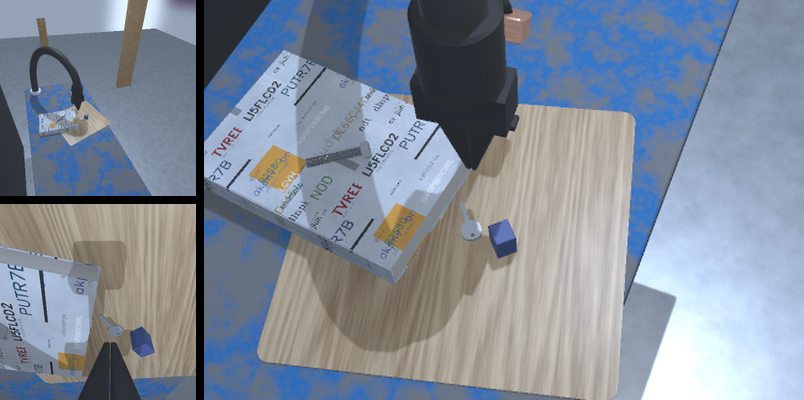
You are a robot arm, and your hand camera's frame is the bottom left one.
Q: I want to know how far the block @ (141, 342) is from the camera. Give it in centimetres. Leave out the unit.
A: 15.5
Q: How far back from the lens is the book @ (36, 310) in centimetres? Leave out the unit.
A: 12.8
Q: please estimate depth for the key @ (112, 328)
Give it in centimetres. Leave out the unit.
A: 17.6
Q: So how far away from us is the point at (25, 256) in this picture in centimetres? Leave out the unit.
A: 12.2
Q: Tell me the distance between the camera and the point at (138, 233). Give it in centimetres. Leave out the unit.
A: 10.9
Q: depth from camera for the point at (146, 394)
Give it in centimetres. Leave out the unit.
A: 31.1
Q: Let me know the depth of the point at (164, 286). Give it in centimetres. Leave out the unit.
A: 13.5
